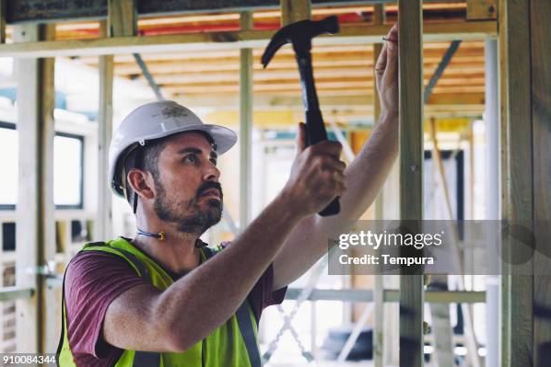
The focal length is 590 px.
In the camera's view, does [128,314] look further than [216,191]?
No

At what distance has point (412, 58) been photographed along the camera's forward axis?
112 cm

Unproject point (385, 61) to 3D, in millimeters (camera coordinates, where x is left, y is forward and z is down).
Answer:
(-273, 1468, -304)

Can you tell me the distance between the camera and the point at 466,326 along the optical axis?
246 inches

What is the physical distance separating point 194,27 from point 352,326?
5684mm

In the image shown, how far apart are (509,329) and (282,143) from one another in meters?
8.16

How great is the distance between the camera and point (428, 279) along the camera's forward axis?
1227 millimetres

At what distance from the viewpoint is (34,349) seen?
3551mm

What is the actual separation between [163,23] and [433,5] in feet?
6.60

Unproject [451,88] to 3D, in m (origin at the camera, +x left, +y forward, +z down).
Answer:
(-1.96, 6.60, -1.06)

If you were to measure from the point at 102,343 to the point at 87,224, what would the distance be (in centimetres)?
680

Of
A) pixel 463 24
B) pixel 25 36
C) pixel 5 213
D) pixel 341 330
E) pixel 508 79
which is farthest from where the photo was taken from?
pixel 341 330

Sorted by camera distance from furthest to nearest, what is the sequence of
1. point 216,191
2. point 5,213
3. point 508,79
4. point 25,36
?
point 5,213
point 25,36
point 216,191
point 508,79

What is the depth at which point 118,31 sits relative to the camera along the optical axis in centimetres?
270

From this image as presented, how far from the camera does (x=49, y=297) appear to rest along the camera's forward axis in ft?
11.8

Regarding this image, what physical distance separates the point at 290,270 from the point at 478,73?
15.2 feet

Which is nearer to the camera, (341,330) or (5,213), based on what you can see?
(5,213)

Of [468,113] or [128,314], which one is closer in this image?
[128,314]

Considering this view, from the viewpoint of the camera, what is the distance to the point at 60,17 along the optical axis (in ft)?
9.17

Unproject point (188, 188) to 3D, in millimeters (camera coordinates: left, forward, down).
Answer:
(257, 1746, 14)

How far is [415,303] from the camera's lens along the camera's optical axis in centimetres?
110

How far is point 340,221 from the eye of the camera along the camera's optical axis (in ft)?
5.83

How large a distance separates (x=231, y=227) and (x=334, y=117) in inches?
158
